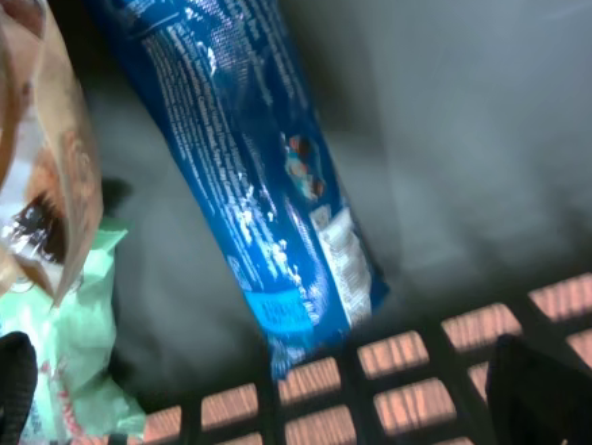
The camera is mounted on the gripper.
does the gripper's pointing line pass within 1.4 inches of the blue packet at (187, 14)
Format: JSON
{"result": false}
